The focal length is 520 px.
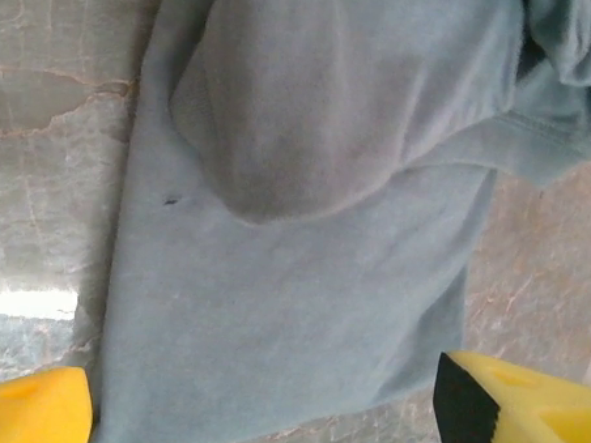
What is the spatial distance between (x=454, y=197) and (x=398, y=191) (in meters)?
0.04

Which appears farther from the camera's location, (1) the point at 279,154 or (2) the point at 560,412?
(1) the point at 279,154

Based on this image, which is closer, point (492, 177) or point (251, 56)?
point (251, 56)

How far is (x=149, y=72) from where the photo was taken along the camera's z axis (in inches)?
5.78

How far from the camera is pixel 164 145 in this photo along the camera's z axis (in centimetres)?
16.1

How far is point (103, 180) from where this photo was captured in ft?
0.51

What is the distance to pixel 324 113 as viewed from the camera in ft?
0.45

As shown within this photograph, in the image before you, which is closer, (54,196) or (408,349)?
(54,196)

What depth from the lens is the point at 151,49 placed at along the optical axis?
0.14m

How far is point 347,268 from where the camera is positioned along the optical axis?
0.21 meters

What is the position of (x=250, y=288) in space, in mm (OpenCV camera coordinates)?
(-17, 25, 195)

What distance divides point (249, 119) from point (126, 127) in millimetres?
48

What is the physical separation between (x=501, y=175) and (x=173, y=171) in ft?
0.82

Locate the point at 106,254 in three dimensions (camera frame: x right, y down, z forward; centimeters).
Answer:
(-6.2, 1.1, 16.5)

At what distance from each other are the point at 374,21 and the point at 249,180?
6.9cm

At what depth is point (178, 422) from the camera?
0.637 feet

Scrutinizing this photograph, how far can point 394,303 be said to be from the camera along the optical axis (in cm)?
24.0

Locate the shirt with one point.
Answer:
(326, 175)
